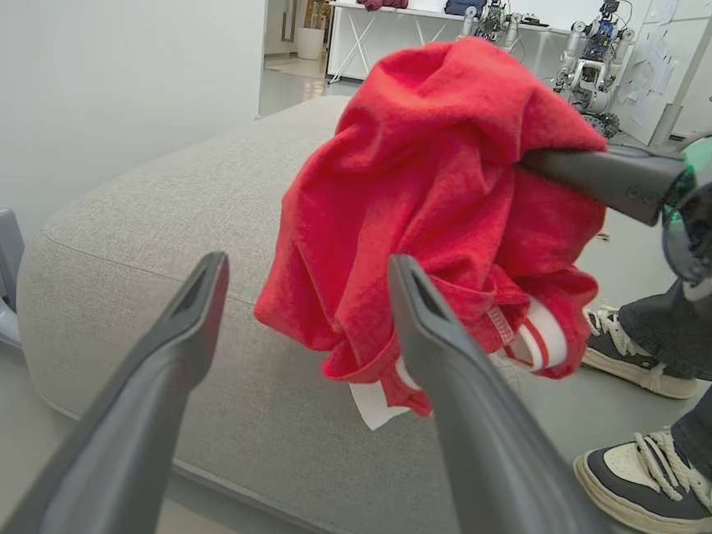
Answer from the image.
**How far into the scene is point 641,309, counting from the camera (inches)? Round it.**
33

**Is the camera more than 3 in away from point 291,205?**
Yes.

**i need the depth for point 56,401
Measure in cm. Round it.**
43

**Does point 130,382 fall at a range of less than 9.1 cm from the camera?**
Yes.

